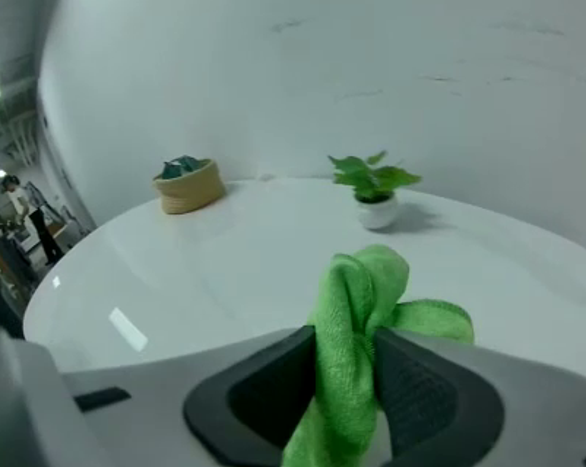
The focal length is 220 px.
- nearer to lens (the cloth at (x=352, y=349) / the table at (x=240, y=267)): the cloth
- camera-to-spot at pixel (x=371, y=353) distance: 9.8 cm
- estimated 3D distance, the cloth at (x=352, y=349) to the table at (x=240, y=267): 22.0 cm
